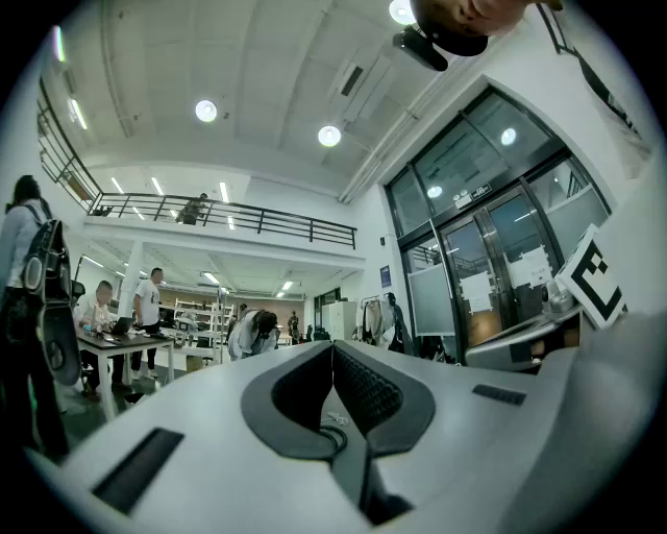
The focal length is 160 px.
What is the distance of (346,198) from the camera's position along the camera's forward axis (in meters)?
4.952

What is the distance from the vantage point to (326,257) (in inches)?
151.89

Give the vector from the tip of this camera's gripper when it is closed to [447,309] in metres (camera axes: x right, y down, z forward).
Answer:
(2.028, 0.726, 2.247)

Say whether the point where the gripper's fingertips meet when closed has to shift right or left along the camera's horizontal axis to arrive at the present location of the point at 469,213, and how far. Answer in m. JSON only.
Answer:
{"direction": "right", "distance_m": 2.296}

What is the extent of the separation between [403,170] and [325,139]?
212.1 centimetres

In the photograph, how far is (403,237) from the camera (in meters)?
3.377

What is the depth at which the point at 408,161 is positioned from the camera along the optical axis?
329.6 cm

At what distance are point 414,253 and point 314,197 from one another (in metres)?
3.330

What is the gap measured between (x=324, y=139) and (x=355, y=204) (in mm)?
2269

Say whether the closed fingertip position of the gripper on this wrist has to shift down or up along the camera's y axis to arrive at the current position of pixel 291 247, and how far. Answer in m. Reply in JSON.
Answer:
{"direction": "up", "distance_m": 0.440}

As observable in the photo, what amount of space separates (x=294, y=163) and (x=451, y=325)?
18.808 feet

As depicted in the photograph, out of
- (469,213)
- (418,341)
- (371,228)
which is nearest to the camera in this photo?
(469,213)

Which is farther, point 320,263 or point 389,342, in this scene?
point 320,263

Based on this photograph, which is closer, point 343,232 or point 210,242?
point 210,242

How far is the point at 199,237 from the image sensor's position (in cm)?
273.5

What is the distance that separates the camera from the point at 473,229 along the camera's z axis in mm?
2032

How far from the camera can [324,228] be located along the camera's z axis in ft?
14.024

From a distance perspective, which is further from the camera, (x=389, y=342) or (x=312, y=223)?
(x=312, y=223)

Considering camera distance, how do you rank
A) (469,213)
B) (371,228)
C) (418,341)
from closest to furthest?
(469,213)
(418,341)
(371,228)

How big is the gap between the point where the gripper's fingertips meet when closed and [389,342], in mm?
3042

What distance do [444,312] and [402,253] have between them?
61.65 inches

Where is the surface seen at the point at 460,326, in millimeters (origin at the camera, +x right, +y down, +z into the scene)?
(2077, 1004, 2045)

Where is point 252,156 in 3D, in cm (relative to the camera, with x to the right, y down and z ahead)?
(-229.6, -316.4, 384.1)

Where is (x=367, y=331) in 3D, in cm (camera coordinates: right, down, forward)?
(75.1, 138.2, 310.8)

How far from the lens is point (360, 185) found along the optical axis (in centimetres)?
437.4

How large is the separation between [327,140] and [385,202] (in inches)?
83.41

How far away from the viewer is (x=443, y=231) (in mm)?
2565
